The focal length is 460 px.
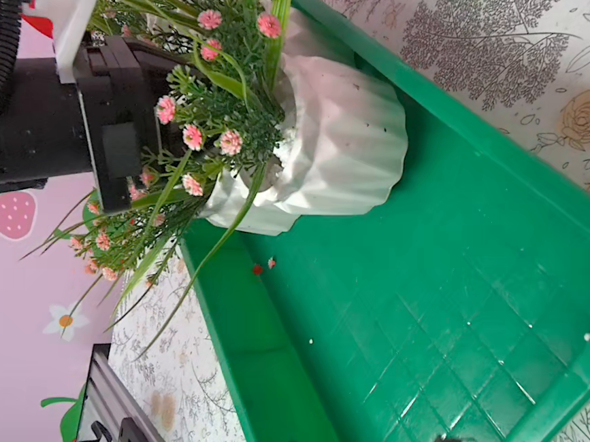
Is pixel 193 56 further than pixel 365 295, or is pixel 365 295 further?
pixel 365 295

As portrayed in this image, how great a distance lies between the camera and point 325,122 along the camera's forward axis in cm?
25.3

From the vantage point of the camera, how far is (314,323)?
1.219 ft

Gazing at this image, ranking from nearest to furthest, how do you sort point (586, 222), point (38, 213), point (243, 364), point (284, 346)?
point (586, 222), point (243, 364), point (284, 346), point (38, 213)

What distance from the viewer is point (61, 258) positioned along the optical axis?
80.6 centimetres

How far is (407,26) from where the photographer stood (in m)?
0.332

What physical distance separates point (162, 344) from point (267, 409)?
32.6 centimetres

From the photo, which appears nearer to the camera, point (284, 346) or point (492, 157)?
point (492, 157)

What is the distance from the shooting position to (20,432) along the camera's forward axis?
2.680 feet

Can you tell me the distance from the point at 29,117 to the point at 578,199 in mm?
236

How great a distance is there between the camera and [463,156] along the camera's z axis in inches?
10.82

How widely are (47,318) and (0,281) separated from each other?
0.087m

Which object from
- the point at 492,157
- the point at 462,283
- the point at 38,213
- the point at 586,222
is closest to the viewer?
the point at 586,222

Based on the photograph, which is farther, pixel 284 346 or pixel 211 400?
pixel 211 400

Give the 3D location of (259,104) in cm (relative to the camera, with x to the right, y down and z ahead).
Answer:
(-1.5, -5.4, 23.0)

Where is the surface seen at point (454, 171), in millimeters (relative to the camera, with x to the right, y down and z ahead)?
(103, -30, 278)

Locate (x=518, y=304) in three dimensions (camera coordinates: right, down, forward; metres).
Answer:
(0.122, 0.042, 0.232)

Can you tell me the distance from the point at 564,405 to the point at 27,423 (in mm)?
875

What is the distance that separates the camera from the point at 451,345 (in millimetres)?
263

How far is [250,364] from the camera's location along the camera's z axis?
0.359 meters

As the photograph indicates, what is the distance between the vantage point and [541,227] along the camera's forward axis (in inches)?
8.93

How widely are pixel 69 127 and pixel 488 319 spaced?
0.233 metres

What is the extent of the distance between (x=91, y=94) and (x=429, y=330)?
0.217 meters
